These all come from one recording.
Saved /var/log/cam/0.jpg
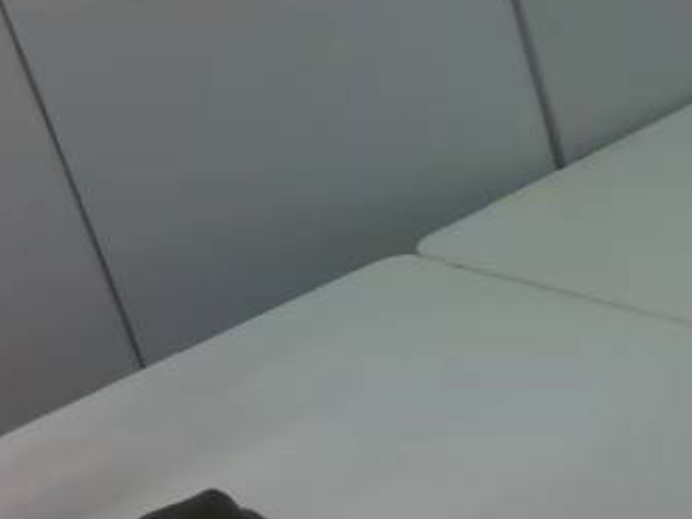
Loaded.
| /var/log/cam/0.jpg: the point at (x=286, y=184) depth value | 107 centimeters |
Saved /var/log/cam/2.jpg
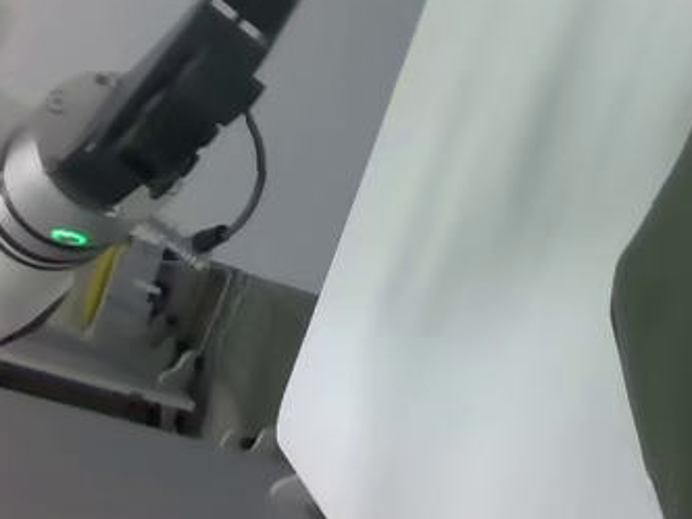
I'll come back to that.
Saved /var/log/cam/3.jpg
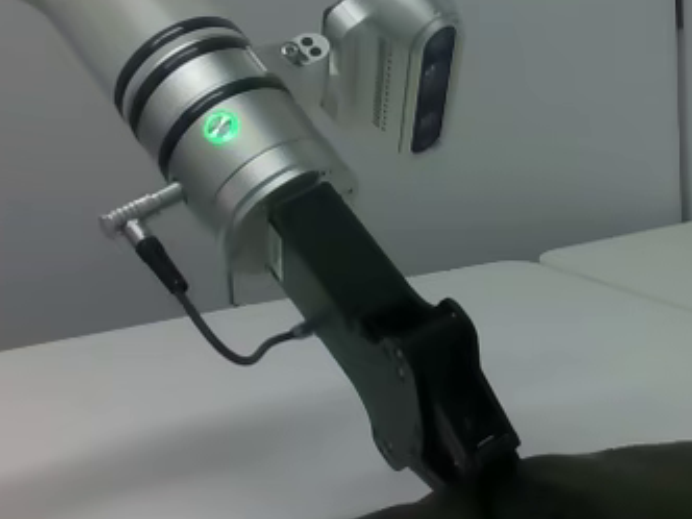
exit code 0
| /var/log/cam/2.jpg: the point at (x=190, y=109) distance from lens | 43 centimeters |
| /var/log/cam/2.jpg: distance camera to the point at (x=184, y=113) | 43 centimeters |
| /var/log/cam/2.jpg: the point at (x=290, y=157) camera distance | 112 centimeters |
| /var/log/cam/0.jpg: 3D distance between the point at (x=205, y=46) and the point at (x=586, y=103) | 33 centimeters |
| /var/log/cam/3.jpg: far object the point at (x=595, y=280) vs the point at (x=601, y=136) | the point at (x=601, y=136) |
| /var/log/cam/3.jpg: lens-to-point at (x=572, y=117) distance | 106 centimeters |
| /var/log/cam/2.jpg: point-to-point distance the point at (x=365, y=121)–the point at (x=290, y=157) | 7 centimeters |
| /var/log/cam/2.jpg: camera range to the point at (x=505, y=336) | 58 centimeters |
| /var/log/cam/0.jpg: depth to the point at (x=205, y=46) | 103 centimeters |
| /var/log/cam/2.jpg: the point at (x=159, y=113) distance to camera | 44 centimeters |
